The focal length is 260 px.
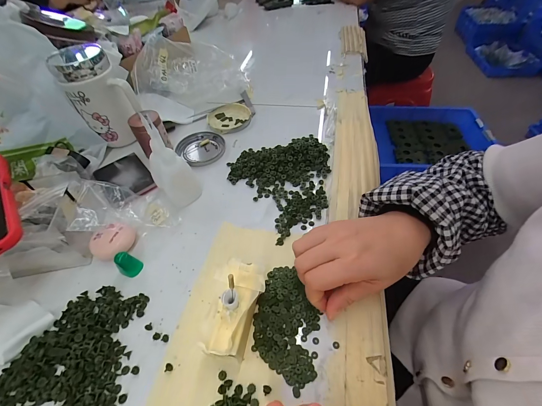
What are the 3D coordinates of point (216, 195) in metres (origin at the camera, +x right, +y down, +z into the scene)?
(-0.076, -0.011, 0.359)

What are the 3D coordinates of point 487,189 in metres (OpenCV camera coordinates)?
(0.257, -0.017, 0.307)

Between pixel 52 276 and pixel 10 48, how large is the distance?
0.993ft

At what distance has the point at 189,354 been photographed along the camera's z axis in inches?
9.36

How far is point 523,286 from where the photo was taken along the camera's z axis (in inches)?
8.17

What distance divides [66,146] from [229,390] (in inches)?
16.91

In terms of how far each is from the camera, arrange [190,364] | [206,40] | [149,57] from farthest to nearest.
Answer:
1. [206,40]
2. [149,57]
3. [190,364]

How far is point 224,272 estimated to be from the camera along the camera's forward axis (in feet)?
0.824

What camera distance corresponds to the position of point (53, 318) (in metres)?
0.259

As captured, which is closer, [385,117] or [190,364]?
[190,364]

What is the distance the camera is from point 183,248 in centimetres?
30.9

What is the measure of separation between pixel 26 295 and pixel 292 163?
1.155 ft

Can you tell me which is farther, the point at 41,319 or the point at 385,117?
the point at 385,117

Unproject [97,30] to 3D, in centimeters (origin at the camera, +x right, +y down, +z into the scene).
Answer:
(-32.3, -32.0, 48.0)

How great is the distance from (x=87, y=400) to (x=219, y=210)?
216mm

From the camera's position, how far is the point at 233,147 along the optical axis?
16.76 inches

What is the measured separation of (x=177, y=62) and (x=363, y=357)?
1.843ft

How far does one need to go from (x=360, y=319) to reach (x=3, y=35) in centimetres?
54.0

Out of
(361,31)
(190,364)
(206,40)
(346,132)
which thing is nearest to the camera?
(190,364)

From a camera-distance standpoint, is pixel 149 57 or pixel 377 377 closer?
pixel 377 377

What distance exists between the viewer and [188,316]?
259 mm

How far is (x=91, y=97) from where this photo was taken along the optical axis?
376 millimetres

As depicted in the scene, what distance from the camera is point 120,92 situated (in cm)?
38.2
